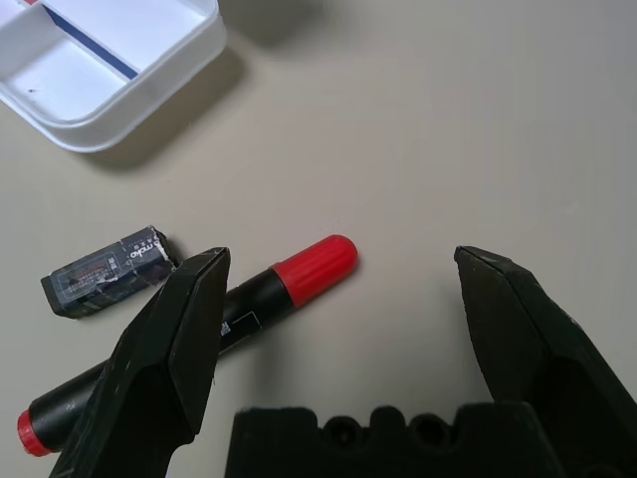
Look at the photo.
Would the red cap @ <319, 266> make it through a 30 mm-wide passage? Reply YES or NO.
YES
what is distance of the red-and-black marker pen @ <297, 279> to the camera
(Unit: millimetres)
146
